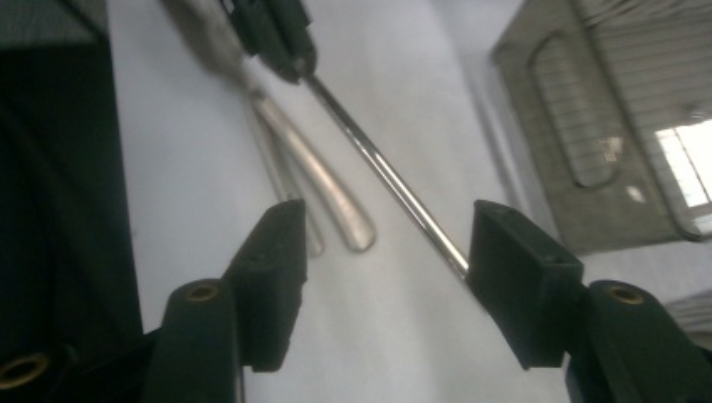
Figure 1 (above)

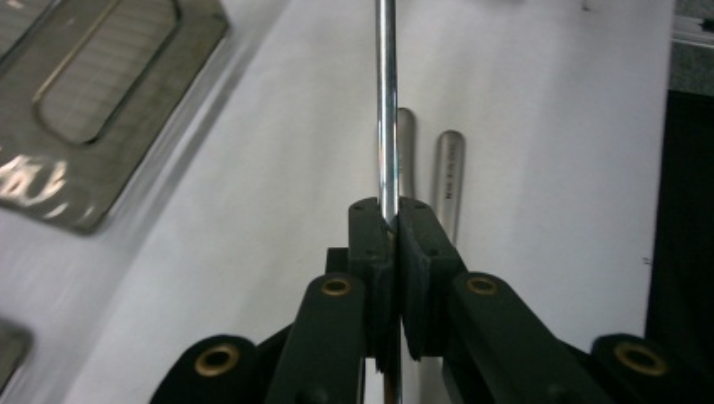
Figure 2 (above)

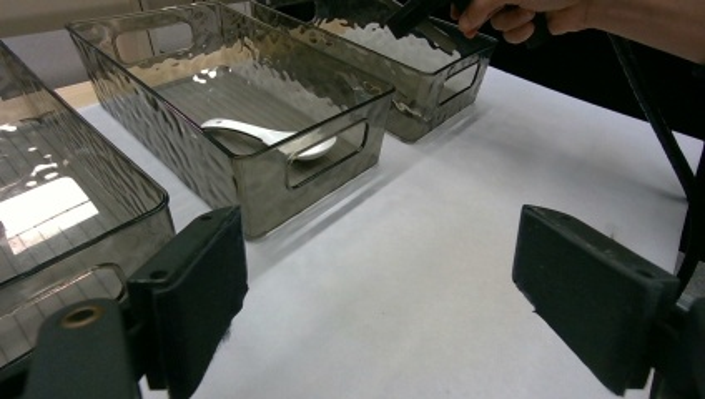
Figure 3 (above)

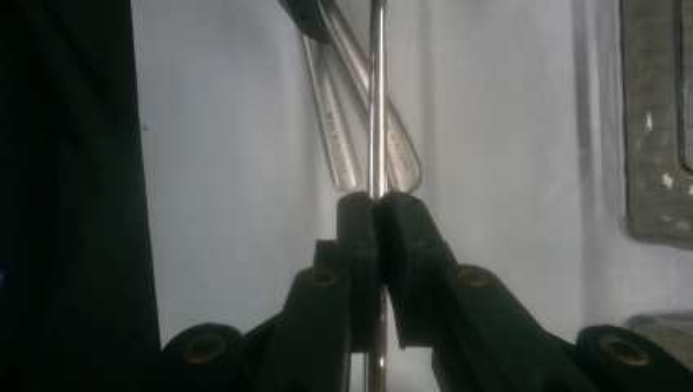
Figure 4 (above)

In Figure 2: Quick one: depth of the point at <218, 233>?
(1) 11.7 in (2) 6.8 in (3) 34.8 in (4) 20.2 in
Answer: (2)
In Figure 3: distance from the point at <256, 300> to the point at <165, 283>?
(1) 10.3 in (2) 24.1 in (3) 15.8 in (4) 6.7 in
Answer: (4)
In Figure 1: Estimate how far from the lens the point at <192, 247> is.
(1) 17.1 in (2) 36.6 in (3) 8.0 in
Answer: (3)
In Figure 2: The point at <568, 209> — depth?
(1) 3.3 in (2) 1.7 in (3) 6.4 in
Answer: (3)
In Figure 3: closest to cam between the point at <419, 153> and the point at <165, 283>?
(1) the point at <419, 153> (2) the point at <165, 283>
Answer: (2)
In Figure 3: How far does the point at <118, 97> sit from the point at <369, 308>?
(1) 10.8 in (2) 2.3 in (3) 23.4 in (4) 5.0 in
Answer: (1)
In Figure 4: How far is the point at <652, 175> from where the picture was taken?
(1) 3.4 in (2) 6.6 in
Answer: (2)
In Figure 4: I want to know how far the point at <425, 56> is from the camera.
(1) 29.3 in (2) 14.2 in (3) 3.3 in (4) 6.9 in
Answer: (4)
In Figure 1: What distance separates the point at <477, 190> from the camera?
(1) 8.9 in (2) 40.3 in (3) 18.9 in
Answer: (1)
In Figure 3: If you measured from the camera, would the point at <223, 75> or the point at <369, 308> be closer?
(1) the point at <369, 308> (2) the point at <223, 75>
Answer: (1)
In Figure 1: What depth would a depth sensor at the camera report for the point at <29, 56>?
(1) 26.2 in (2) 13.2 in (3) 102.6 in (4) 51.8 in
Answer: (2)
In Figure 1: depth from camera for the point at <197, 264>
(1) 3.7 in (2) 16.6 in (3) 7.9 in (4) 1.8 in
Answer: (3)
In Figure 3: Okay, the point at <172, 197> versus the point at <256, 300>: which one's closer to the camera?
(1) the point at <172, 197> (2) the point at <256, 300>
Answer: (2)
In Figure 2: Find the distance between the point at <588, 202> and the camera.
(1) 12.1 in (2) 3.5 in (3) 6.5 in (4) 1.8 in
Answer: (3)
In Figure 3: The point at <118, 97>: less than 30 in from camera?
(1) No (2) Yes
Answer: (2)
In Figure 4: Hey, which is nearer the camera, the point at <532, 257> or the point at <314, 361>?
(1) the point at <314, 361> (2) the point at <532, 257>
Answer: (1)
